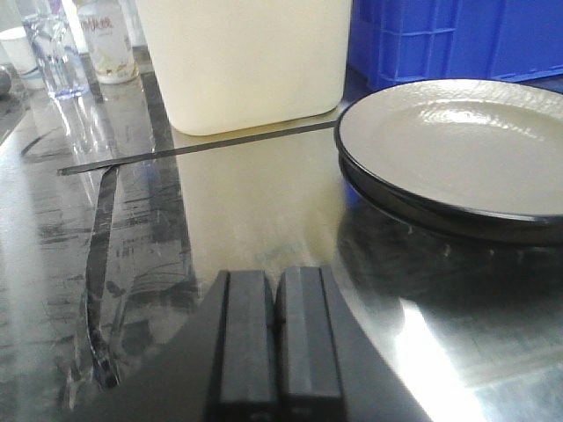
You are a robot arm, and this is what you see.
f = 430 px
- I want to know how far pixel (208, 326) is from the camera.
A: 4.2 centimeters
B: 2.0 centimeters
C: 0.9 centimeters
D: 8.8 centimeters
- D: 8.8 centimeters
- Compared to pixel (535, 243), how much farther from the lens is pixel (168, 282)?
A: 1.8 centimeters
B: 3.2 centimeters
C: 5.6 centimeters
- C: 5.6 centimeters
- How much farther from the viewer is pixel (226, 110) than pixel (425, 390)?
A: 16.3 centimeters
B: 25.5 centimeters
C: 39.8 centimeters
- B: 25.5 centimeters
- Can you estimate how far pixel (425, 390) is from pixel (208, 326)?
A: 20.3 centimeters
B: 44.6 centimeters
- A: 20.3 centimeters
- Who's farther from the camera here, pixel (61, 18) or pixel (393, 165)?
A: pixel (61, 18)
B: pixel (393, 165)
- A: pixel (61, 18)
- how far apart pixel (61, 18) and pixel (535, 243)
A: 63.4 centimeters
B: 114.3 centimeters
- A: 63.4 centimeters
